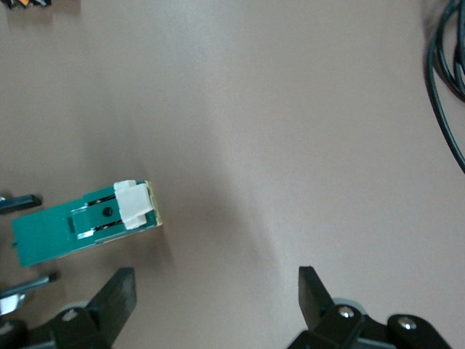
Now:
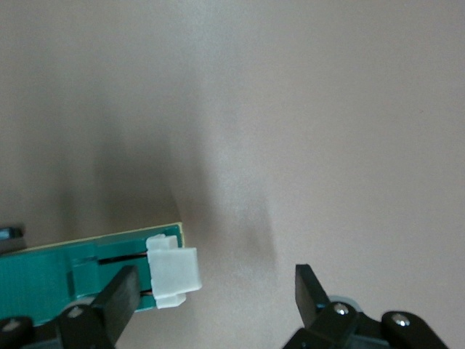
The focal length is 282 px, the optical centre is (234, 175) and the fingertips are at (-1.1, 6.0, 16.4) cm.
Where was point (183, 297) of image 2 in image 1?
[142, 219]
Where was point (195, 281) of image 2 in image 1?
[147, 205]
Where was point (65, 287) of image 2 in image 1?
[68, 228]
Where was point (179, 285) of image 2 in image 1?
[137, 209]
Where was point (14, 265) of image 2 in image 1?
[31, 219]
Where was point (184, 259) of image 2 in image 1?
[138, 192]
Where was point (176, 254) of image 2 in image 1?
[132, 190]
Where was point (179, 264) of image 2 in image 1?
[135, 195]
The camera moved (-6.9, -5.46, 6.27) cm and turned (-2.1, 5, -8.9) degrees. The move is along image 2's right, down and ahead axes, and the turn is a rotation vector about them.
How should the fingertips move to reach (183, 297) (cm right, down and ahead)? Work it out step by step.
Match in image 1: (142, 219)
Lens distortion: small
Corrected for the turn = (142, 219) rotated by (2.1, -5, 8.9) degrees = (109, 193)
Disparity in y = 193 − 297 = -104 px
Pixels from centre = 193 − 175 = 18 px
Depth = (focal length × move down − pixels from centre × move ahead) ÷ disparity = (282 × (-5.46) − 18 × 6.27) ÷ (-104) = (-1539.72 − 112.86) ÷ (-104) = -1652.58 ÷ (-104) = 15.9 cm
Right of the camera = (x − centre x) × depth ÷ focal length = (183 − 234) × 15.9 ÷ 282 = -2.9 cm
Down from the camera = (y − centre y) × depth ÷ focal length = (297 − 175) × 15.9 ÷ 282 = 6.9 cm
Offset = (right, down, depth) − fingertips = (-2.9, 6.9, 15.9) − (-1.1, 6.0, 16.4) = (-1.8, 0.9, -0.5) cm
Is that point where the fingertips would close? yes
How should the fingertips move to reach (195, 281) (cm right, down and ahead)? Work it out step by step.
Match in image 1: (147, 205)
Lens distortion: small
Corrected for the turn = (147, 205) rotated by (2.1, -5, 8.9) degrees = (117, 179)
Disparity in y = 179 − 281 = -102 px
Pixels from centre = 179 − 175 = 4 px
Depth = (focal length × move down − pixels from centre × move ahead) ÷ disparity = (282 × (-5.46) − 4 × 6.27) ÷ (-102) = (-1539.72 − 25.08) ÷ (-102) = -1564.8 ÷ (-102) = 15.3 cm
Right of the camera = (x − centre x) × depth ÷ focal length = (195 − 234) × 15.3 ÷ 282 = -2.1 cm
Down from the camera = (y − centre y) × depth ÷ focal length = (281 − 175) × 15.3 ÷ 282 = 5.8 cm
Offset = (right, down, depth) − fingertips = (-2.1, 5.8, 15.3) − (-1.1, 6.0, 16.4) = (-1.0, -0.2, -1.1) cm
Is that point where the fingertips would close? yes
